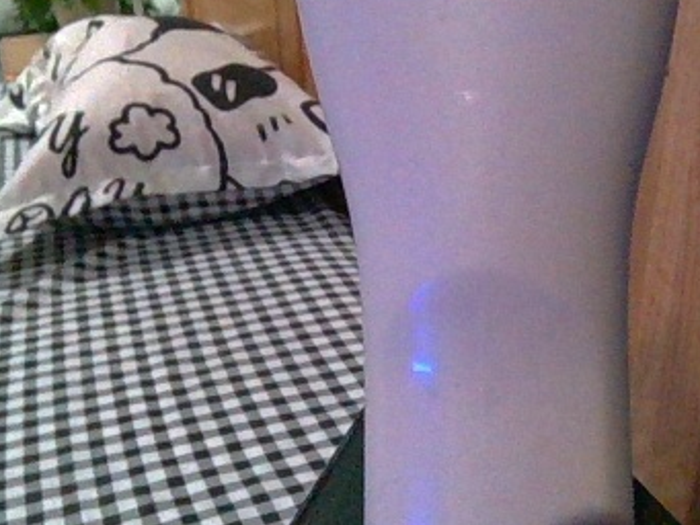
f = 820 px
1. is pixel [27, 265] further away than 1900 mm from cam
No
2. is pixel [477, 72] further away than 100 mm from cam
No
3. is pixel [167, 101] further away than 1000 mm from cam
No
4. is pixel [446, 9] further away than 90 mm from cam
No
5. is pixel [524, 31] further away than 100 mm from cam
No
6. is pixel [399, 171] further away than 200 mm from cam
No
